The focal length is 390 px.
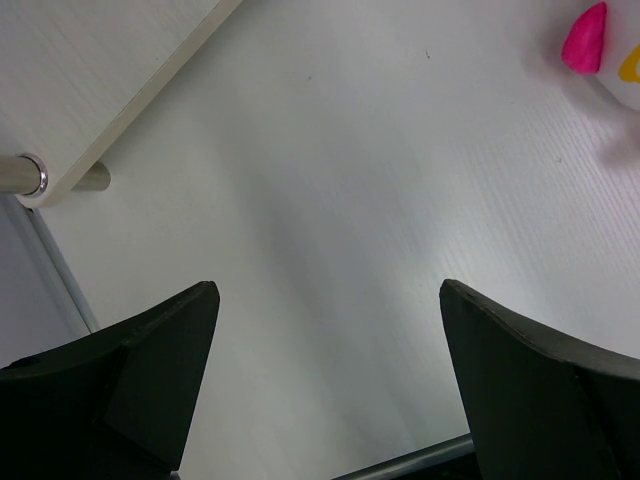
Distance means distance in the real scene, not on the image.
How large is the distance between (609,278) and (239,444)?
0.323m

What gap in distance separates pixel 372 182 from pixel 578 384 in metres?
0.236

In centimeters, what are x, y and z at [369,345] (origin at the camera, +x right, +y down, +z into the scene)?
(3.5, 8.3, 30.9)

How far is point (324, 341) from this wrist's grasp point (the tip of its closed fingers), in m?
0.177

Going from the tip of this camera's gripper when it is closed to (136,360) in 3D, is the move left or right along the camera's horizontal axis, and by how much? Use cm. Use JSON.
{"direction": "left", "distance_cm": 4.4}

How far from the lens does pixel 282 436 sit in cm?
33.3

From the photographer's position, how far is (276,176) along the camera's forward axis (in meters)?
0.304

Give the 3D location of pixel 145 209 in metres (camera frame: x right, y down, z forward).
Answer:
(-0.151, -0.026, 0.327)

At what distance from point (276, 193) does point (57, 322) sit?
0.893 ft

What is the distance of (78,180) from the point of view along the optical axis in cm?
27.7

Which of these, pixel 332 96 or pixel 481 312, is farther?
pixel 332 96

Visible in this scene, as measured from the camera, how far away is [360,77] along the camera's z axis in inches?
11.14

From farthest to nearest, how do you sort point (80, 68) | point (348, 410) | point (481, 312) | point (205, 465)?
1. point (205, 465)
2. point (348, 410)
3. point (80, 68)
4. point (481, 312)

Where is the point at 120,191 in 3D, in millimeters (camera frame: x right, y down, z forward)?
(-173, -42, 329)

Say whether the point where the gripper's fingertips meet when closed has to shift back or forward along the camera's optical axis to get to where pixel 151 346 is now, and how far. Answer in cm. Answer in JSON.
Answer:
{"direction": "back", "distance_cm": 5.3}

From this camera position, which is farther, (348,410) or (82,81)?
(348,410)

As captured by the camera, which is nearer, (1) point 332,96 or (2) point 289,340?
(1) point 332,96

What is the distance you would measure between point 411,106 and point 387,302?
0.146 metres

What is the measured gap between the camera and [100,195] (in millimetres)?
333

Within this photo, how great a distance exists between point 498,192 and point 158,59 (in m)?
0.243

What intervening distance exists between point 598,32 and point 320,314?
259 mm

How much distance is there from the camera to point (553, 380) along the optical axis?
0.243 ft

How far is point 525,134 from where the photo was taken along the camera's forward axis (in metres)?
0.269

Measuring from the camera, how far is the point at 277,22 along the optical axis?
0.943 feet

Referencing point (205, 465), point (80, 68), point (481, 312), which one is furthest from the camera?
point (205, 465)

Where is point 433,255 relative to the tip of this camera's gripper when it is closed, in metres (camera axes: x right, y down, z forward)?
(0.080, -0.008, 0.142)

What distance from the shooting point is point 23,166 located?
254 millimetres
